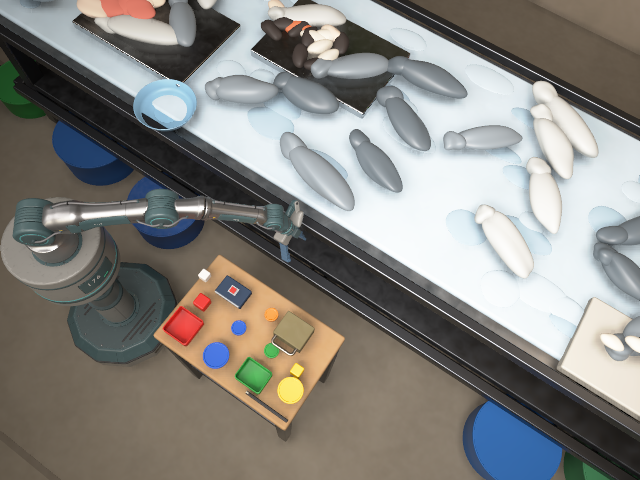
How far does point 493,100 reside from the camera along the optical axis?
2396 mm

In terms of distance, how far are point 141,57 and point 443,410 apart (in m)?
2.227

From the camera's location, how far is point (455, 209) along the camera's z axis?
2.164 meters

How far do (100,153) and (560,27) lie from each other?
3.260 metres

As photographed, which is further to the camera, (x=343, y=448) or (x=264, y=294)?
(x=343, y=448)

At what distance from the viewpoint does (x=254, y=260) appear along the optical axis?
9.937ft

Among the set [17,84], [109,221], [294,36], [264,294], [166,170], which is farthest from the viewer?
[17,84]

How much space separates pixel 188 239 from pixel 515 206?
1741mm

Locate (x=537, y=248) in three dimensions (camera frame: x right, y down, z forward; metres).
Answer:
(0.853, 0.033, 2.105)

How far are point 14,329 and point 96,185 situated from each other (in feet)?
2.985

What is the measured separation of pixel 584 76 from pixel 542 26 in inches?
19.49

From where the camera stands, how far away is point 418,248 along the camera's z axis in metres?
2.087

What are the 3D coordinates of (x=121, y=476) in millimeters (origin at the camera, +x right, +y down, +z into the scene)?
(-944, 1125, 2554)

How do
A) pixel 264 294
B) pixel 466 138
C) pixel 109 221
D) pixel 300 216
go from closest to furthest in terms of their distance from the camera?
pixel 109 221
pixel 300 216
pixel 264 294
pixel 466 138

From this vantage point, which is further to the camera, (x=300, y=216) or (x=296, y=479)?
(x=296, y=479)

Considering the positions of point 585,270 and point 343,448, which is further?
point 343,448

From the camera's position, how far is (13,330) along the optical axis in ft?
9.192

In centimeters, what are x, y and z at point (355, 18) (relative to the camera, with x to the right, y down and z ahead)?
(16.9, -105.1, 254.8)

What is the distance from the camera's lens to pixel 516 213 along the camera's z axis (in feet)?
7.125

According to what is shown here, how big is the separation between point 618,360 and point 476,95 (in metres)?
1.237

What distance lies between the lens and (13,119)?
3317 mm

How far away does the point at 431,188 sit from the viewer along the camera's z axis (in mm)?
2198

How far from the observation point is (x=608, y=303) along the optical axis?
203.7 centimetres
